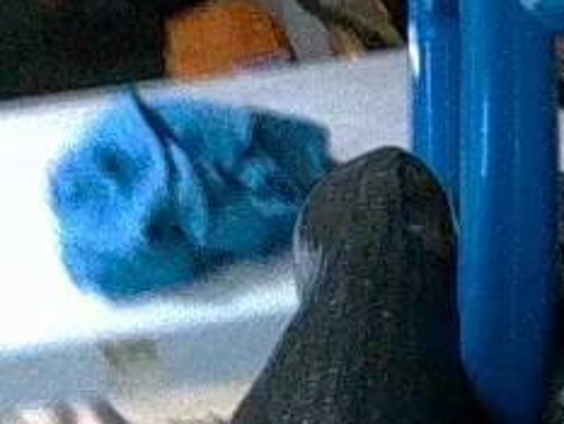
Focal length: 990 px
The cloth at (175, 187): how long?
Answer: around 21.7 centimeters
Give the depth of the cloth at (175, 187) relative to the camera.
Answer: The depth is 63.6 centimeters.
